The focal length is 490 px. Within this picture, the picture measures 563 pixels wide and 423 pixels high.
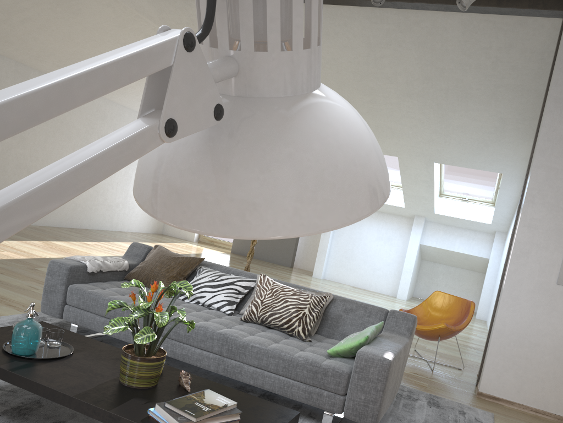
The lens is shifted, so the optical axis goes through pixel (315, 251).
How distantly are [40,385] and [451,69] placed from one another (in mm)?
5379

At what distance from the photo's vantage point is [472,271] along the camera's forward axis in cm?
1037

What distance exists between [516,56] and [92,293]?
15.8 ft

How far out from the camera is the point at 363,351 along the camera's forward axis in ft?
9.03

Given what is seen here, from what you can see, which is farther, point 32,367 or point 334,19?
point 334,19

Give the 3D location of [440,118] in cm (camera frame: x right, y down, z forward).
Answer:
(172, -182, 668)

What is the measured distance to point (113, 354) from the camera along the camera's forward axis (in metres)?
2.48

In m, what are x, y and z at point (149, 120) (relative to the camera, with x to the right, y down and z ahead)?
(-0.07, -0.05, 0.20)

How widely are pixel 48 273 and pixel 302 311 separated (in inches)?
72.6

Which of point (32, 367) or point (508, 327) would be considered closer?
point (32, 367)

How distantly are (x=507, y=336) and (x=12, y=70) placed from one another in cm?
871

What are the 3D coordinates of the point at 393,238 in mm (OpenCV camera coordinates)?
(1626, -274, 10085)

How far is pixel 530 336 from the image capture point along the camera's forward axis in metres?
4.11

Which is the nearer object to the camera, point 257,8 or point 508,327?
point 257,8

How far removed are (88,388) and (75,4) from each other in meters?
6.87

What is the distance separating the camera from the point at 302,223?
0.81ft

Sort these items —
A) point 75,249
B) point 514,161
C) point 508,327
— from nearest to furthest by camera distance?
point 508,327
point 514,161
point 75,249

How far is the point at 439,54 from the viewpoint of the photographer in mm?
5594

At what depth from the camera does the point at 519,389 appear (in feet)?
13.6

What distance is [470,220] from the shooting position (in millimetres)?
9212

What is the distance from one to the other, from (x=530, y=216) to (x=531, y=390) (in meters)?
1.46

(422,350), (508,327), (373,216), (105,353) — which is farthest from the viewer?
(373,216)

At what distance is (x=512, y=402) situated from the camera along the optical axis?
4143 millimetres
